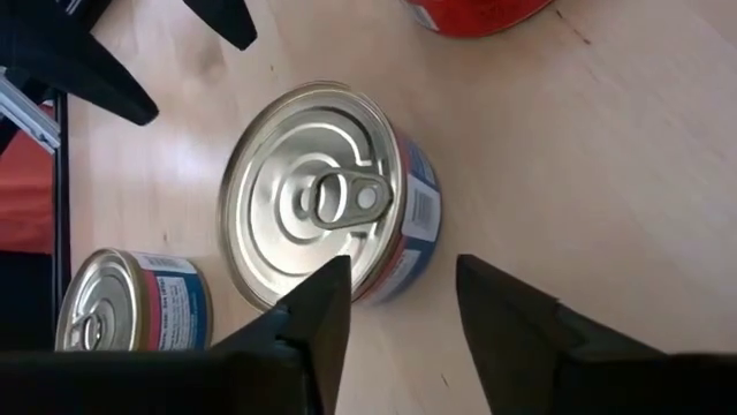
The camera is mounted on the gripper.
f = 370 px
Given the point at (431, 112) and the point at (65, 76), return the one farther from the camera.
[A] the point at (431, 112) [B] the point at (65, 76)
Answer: A
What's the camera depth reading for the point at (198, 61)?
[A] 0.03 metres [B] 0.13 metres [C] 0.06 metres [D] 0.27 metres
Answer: D
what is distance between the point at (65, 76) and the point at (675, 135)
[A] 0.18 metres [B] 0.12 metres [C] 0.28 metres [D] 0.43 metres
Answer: A
